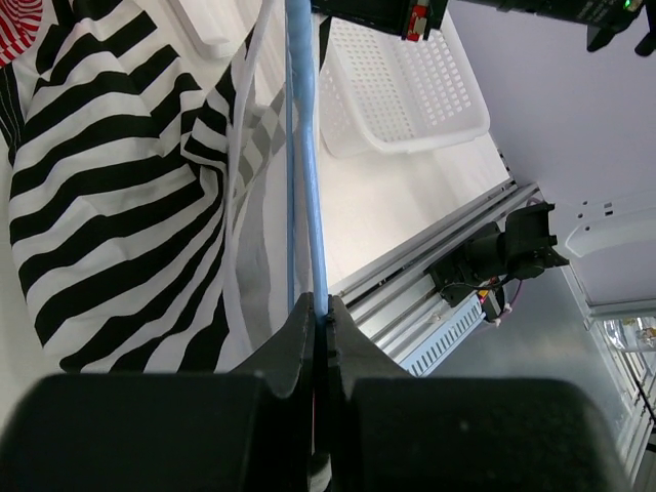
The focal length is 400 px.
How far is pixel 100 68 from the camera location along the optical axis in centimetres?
33.3

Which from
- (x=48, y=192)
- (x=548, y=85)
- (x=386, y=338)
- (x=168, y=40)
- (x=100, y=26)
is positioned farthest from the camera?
(x=548, y=85)

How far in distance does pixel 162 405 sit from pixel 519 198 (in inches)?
32.93

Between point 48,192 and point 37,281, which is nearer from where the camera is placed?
point 37,281

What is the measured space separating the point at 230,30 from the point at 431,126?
0.32 metres

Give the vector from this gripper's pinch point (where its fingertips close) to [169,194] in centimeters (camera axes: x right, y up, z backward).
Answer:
(-14.5, 7.0, -21.7)

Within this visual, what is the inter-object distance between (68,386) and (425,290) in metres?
0.56

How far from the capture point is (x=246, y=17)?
49.9cm

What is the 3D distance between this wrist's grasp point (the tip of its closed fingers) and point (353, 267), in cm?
35.4

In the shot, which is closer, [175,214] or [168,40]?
[175,214]

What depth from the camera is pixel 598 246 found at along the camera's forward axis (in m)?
0.47

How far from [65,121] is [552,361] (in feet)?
2.57

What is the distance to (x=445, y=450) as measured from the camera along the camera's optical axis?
0.03m

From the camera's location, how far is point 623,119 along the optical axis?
0.68m

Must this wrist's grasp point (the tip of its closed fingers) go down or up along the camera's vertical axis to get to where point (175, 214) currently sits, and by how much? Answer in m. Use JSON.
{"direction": "up", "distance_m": 0.051}

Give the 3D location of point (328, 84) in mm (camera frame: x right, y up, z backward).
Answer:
(-1, 186, -447)

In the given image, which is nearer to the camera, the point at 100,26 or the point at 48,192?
the point at 48,192

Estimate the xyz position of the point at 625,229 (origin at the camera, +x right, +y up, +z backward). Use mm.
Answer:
(332, 23, -443)

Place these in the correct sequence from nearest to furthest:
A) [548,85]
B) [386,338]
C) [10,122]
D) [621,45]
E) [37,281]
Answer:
[37,281]
[10,122]
[386,338]
[621,45]
[548,85]

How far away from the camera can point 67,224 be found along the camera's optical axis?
0.979ft

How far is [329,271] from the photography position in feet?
1.58

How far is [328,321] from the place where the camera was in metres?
0.11

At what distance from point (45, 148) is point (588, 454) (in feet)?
1.27

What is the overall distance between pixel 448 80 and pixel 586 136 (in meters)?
0.33

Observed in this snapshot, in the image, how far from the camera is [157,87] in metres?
0.41

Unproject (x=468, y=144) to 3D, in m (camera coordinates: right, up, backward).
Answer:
(0.252, 0.191, -0.719)

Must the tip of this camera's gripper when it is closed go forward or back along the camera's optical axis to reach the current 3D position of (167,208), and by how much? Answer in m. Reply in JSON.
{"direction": "forward", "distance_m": 0.212}
